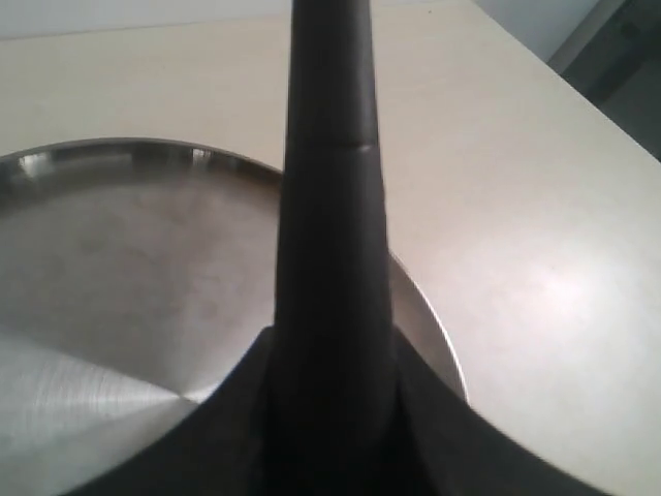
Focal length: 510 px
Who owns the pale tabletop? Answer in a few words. Can't tell from the photo
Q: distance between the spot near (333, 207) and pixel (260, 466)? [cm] 4.0
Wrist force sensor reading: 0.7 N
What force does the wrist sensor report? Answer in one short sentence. The wrist sensor reports a force of 0.7 N.
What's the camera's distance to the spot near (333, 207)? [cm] 8.4
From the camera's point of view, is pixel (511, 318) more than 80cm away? No.
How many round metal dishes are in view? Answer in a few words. Just one
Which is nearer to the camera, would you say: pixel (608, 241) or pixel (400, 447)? pixel (400, 447)
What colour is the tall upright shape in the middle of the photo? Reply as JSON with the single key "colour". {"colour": "black"}
